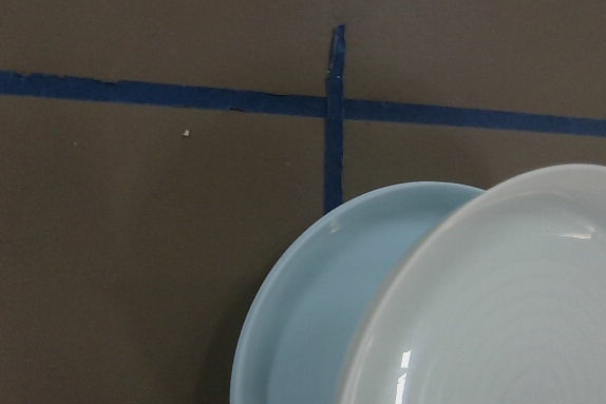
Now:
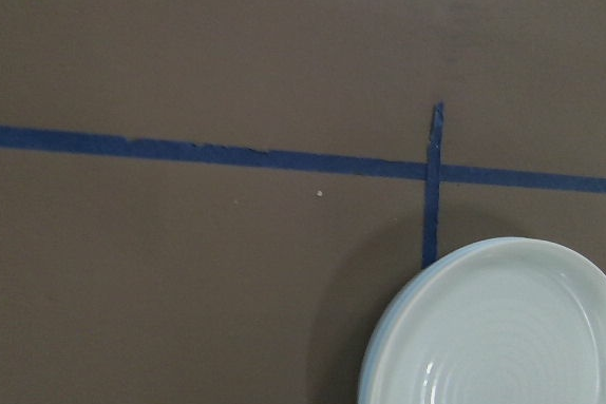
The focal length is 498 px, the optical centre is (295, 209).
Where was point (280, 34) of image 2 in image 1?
out of view
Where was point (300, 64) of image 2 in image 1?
out of view
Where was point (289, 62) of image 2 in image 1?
out of view
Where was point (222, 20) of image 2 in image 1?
out of view
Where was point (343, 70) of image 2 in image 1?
out of view
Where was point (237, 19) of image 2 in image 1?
out of view
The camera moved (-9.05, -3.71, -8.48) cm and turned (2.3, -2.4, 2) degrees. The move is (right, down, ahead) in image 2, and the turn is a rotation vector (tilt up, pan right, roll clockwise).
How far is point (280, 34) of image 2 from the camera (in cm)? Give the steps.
Match in image 1: out of view, so can't triangulate
Depth ≈ 28.2 cm
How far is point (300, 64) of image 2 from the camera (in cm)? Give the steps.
Match in image 1: out of view, so can't triangulate
Depth ≈ 28.6 cm
